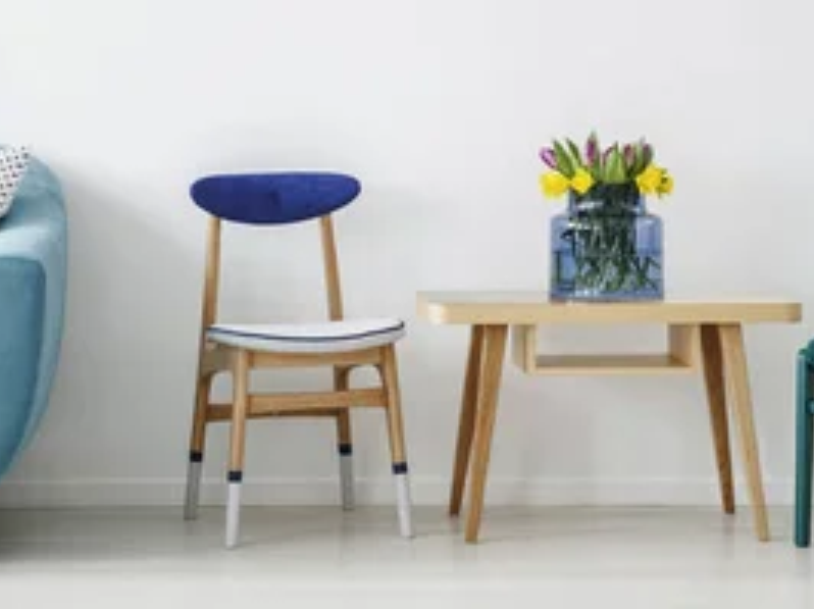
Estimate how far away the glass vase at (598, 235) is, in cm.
400.8
